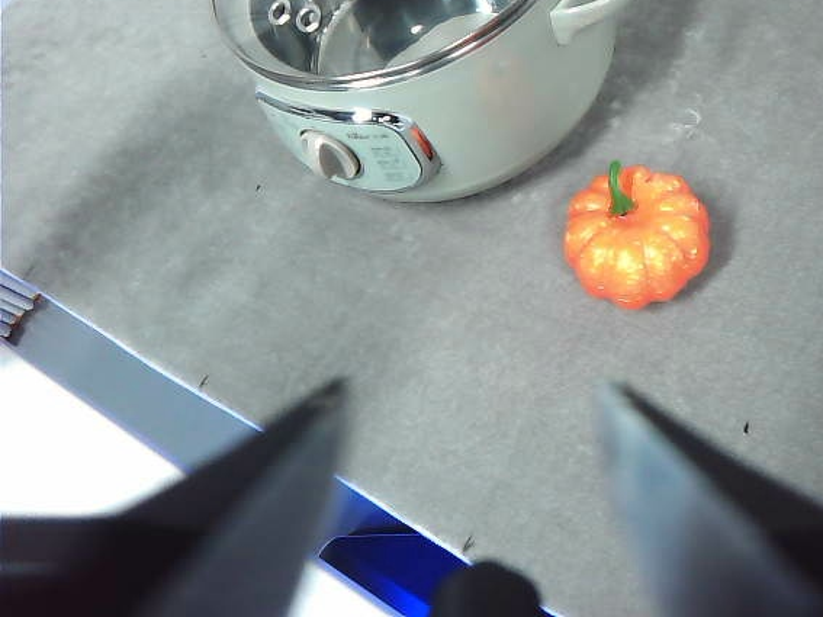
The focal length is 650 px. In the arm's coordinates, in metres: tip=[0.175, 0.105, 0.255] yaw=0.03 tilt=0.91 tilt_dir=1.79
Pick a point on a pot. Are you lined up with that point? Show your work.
Pot: pixel (485, 76)
Spot straight below the gripper: (582, 547)
Offset right in the picture ≈ -0.025 m
Offset up in the picture ≈ 0.222 m
Picture right, in the arm's axes = (cos(yaw), sin(yaw)) = (cos(0.03), sin(0.03)) = (1.000, 0.030)
Picture up, in the arm's axes = (-sin(yaw), cos(yaw)) = (-0.030, 1.000)
Move = offset right × picture right + offset up × picture up = -0.025 × (1.000, 0.030) + 0.222 × (-0.030, 1.000) = (-0.032, 0.221) m
Goal = tip + move = (0.175, 0.105) + (-0.032, 0.221) = (0.143, 0.326) m
Length of the move = √((-0.032)² + 0.221²) = 0.223 m
Lined up (within 0.02 m)? 0.223 ≥ 0.02, so no
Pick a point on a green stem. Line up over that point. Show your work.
Green stem: pixel (624, 203)
Spot straight below the gripper: (582, 547)
Offset right in the picture ≈ 0.041 m
Offset up in the picture ≈ 0.168 m
Picture right, in the arm's axes = (cos(yaw), sin(yaw)) = (cos(0.03), sin(0.03)) = (1.000, 0.030)
Picture up, in the arm's axes = (-sin(yaw), cos(yaw)) = (-0.030, 1.000)
Move = offset right × picture right + offset up × picture up = 0.041 × (1.000, 0.030) + 0.168 × (-0.030, 1.000) = (0.036, 0.169) m
Goal = tip + move = (0.175, 0.105) + (0.036, 0.169) = (0.211, 0.274) m
Length of the move = √(0.036² + 0.169²) = 0.173 m
Lined up before moving (within 0.02 m)? 0.173 ≥ 0.02, so no
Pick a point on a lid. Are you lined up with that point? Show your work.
Lid: pixel (327, 3)
Spot straight below the gripper: (582, 547)
Offset right in the picture ≈ -0.159 m
Offset up in the picture ≈ 0.378 m
Picture right, in the arm's axes = (cos(yaw), sin(yaw)) = (cos(0.03), sin(0.03)) = (1.000, 0.030)
Picture up, in the arm's axes = (-sin(yaw), cos(yaw)) = (-0.030, 1.000)
Move = offset right × picture right + offset up × picture up = -0.159 × (1.000, 0.030) + 0.378 × (-0.030, 1.000) = (-0.170, 0.373) m
Goal = tip + move = (0.175, 0.105) + (-0.170, 0.373) = (0.005, 0.478) m
Length of the move = √((-0.170)² + 0.373²) = 0.410 m
Lined up (within 0.02 m)? 0.410 ≥ 0.02, so no
